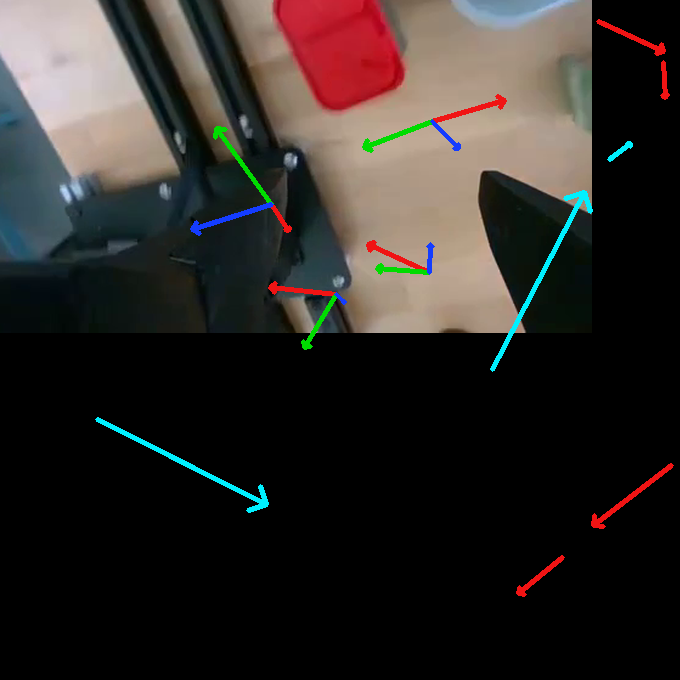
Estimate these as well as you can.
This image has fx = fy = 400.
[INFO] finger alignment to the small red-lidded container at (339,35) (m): left 0.01; up 0.03
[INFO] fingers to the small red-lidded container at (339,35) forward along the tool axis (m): 0.09
